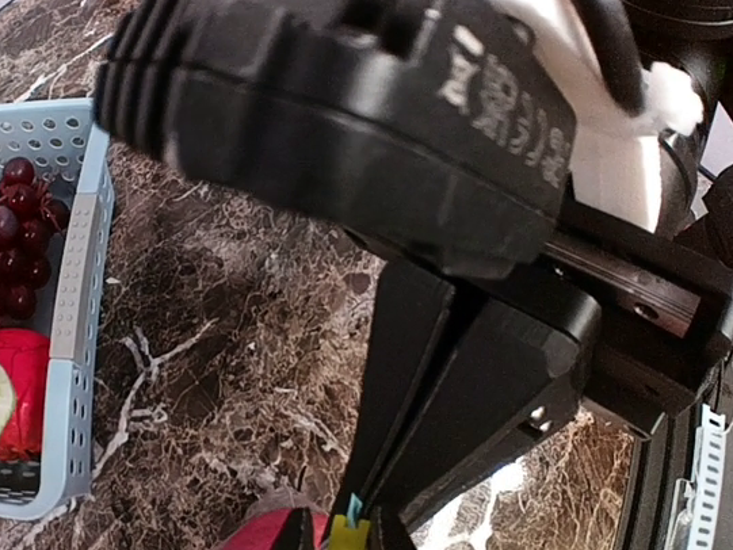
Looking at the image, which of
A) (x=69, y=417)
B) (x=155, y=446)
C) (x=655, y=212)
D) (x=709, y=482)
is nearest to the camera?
(x=655, y=212)

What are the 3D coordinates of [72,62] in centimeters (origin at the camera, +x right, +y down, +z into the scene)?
(-25.3, -18.7, 31.9)

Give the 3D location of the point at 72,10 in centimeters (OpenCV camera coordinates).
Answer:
(-29.1, -27.1, 35.0)

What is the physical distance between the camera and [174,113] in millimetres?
27

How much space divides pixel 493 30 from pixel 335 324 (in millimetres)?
253

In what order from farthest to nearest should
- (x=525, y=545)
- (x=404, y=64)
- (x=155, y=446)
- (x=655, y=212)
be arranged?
(x=525, y=545) > (x=155, y=446) > (x=655, y=212) > (x=404, y=64)

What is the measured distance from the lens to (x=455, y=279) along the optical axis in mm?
97

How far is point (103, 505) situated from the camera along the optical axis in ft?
0.65

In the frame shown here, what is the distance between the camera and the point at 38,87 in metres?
0.30

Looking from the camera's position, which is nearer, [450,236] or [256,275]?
[450,236]

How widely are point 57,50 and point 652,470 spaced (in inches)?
24.15

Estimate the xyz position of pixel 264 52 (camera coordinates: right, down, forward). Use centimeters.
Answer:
(-0.6, -1.4, 2.7)

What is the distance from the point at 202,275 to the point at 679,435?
0.39 metres

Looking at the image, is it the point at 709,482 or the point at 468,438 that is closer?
the point at 468,438

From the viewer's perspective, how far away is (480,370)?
0.09 metres

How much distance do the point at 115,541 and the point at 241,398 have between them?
0.11m

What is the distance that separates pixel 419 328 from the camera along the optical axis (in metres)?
0.10

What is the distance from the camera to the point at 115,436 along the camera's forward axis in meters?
0.22

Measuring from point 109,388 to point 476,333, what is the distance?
0.22 metres

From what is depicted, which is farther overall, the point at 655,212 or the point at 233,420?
the point at 233,420

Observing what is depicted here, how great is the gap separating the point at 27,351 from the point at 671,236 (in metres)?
0.25

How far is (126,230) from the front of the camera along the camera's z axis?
27.1cm

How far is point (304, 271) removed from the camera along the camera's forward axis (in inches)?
11.45
